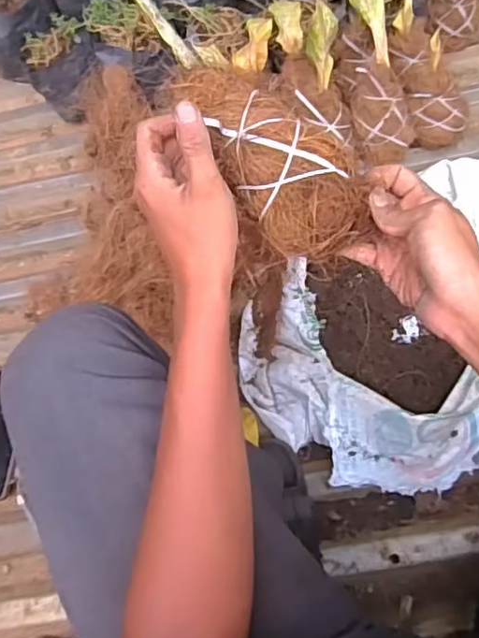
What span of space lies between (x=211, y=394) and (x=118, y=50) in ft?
2.204

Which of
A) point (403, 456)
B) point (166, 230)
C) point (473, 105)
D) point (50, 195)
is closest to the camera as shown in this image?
point (166, 230)

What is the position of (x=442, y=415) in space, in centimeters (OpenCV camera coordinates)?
(21.8, 9.8, 64.7)

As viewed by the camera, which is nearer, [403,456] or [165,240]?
[165,240]

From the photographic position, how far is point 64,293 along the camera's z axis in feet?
2.821

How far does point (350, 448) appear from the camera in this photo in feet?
2.366

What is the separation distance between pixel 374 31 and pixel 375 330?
399 millimetres

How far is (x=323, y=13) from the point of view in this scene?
67.7 centimetres

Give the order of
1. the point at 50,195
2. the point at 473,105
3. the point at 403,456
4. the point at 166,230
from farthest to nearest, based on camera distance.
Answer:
the point at 50,195 > the point at 473,105 > the point at 403,456 > the point at 166,230

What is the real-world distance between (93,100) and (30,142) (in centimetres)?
16.9

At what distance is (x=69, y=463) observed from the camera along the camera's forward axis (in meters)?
0.460

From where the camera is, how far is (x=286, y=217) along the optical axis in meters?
0.411

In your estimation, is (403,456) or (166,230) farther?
(403,456)

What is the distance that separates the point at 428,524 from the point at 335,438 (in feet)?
0.481

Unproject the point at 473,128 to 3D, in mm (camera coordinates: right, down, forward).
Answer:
(360, -292, 846)

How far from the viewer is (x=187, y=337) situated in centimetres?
42.5

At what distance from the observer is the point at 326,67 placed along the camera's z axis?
2.401 feet

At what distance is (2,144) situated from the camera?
102.4 centimetres

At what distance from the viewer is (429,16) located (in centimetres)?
81.4

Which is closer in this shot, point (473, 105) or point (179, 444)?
point (179, 444)

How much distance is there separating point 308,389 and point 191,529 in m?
0.356

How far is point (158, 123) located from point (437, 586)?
60.3 cm

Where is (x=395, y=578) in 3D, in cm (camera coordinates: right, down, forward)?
(18.2, 28.7, 73.4)
